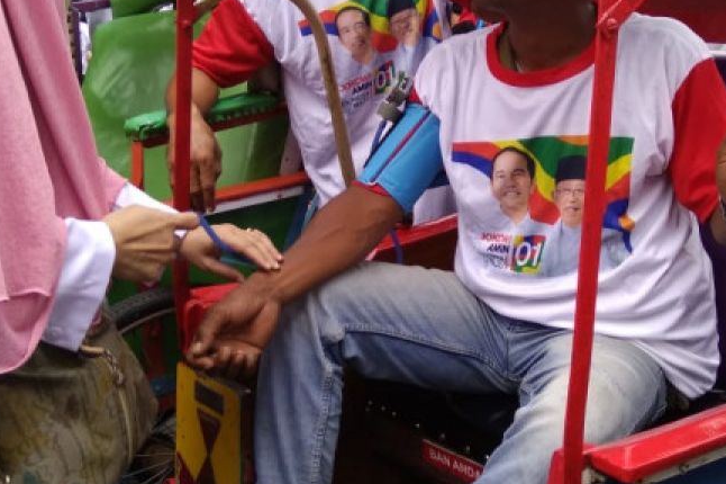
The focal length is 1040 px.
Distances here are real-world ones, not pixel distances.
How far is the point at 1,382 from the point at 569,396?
30.0 inches

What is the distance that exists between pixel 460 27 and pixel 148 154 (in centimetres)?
104

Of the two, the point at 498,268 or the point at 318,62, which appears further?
the point at 318,62

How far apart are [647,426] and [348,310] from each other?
2.10 feet

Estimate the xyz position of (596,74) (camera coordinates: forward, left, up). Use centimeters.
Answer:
(136, -31, 22)

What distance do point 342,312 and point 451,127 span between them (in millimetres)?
451

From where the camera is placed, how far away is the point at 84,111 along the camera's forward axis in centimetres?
156

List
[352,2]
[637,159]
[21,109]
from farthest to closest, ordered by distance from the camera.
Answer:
[352,2]
[637,159]
[21,109]

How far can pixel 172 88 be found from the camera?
2.74 meters

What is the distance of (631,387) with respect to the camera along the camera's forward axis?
1844 millimetres

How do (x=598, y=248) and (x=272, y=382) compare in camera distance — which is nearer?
(x=598, y=248)

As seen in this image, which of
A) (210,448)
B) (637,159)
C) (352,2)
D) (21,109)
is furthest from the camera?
(352,2)

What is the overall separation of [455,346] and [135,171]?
45.1 inches

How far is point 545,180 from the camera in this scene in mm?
2027

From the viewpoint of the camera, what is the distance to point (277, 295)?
2.13 metres

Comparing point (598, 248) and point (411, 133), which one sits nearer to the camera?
point (598, 248)

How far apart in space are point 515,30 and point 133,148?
1.24 metres

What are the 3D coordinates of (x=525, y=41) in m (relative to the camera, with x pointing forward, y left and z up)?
(2.11, -0.33, 0.41)

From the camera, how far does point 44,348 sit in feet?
4.88

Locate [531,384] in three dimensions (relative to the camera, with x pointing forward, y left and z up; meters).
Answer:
(1.98, -0.32, -0.27)

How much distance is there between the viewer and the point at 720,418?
1.62 metres

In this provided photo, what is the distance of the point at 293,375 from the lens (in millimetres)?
2146

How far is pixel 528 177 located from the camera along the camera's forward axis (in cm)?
205
